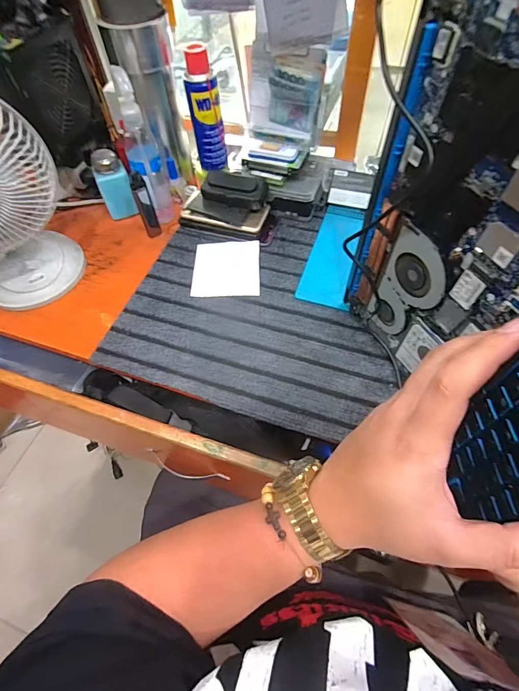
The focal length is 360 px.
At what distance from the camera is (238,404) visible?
0.444 m

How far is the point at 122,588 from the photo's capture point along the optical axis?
28.4 centimetres

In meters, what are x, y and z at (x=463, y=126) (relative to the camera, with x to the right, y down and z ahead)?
(0.141, -0.152, 0.247)

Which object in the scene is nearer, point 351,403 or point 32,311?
point 351,403

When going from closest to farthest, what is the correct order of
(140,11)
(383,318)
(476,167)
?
(476,167) < (383,318) < (140,11)

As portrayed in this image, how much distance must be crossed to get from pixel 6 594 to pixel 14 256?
1.035 m

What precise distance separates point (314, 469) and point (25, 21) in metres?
0.699

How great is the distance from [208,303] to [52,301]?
23.9cm

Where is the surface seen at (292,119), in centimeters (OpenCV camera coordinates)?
(5.0, -34.3, 54.3)

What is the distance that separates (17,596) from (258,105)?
1358 mm

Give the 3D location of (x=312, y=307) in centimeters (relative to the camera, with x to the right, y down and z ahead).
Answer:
(7.7, -5.4, 51.7)

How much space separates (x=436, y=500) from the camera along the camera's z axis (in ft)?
0.699

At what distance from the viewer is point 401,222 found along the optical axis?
335mm

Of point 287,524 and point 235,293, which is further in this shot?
point 235,293

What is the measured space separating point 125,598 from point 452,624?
1.327 ft

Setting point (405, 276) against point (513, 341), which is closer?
point (513, 341)

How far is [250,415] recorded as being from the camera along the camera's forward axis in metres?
0.438

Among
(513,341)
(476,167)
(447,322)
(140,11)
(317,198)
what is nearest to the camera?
(513,341)

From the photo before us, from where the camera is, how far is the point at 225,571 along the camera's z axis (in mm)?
267

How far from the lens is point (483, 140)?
0.239m

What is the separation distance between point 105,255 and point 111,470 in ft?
2.665

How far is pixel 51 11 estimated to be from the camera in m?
0.507

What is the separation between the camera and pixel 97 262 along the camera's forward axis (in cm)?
58.9
